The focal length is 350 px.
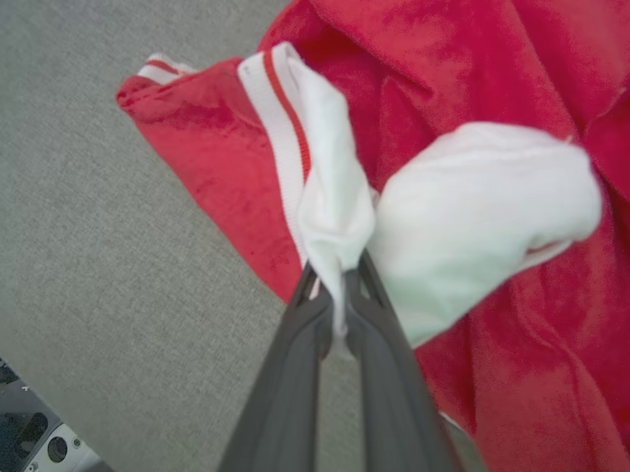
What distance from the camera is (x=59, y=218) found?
169mm

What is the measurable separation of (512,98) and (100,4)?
191mm

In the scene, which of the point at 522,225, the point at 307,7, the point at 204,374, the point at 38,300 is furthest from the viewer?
the point at 38,300

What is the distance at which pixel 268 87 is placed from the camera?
11.1 centimetres

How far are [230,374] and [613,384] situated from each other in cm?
14.2

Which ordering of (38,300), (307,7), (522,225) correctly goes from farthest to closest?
(38,300) → (307,7) → (522,225)

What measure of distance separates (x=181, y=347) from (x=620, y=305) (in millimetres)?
167

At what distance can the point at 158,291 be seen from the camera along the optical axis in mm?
156

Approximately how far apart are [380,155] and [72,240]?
0.147 metres

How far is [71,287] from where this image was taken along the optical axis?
0.550 ft

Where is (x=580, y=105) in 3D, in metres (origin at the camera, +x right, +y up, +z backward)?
(0.085, 0.042, -0.106)

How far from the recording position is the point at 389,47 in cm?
11.0

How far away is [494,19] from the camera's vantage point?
0.105m

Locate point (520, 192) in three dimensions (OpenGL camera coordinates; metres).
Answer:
(0.060, 0.013, -0.098)

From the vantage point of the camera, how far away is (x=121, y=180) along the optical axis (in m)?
0.161

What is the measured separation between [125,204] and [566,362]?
0.182 meters

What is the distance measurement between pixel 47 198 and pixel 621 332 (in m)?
0.244

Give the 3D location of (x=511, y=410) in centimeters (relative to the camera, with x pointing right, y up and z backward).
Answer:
(6.3, -5.6, -10.7)

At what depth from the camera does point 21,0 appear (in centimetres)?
17.9

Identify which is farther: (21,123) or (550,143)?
(21,123)

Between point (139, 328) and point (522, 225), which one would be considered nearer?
point (522, 225)

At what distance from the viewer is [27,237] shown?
0.174 m

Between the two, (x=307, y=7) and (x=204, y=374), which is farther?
(x=204, y=374)
